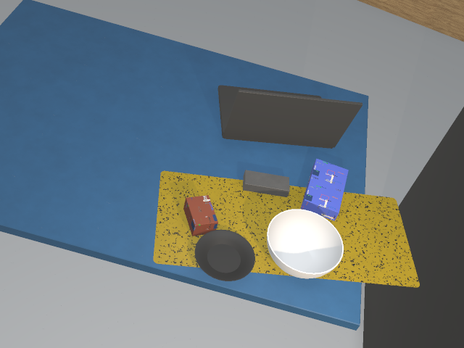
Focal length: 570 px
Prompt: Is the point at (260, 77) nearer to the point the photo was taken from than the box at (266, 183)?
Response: no

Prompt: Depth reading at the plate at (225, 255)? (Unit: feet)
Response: 4.5

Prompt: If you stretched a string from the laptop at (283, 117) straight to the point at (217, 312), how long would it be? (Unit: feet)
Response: 3.2

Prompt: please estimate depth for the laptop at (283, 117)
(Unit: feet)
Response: 5.2

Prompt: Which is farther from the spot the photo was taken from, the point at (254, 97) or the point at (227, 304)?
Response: point at (227, 304)

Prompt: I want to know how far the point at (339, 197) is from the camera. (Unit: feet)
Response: 5.0

